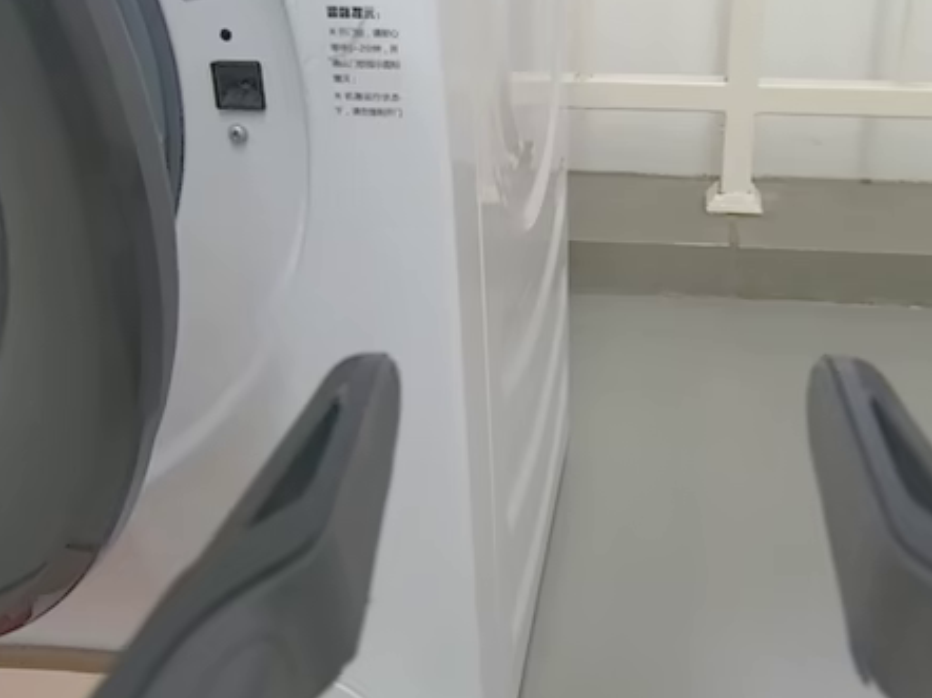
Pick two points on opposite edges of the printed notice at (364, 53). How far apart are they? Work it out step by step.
True size ~ 4.6 cm
Edges: (363, 5), (367, 117)
Size in pixels = sqrt((367 - 363)**2 + (117 - 5)**2) = 112 px
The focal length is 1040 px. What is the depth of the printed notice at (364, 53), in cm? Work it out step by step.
Distance = focal length * true size / size in pixels = 1040 * 4.6 / 112 = 42.7 cm
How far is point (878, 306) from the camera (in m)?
1.306
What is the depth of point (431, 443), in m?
0.511
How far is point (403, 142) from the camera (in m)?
0.446
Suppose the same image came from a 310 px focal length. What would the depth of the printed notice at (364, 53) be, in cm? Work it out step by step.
Distance = focal length * true size / size in pixels = 310 * 4.6 / 112 = 12.7 cm
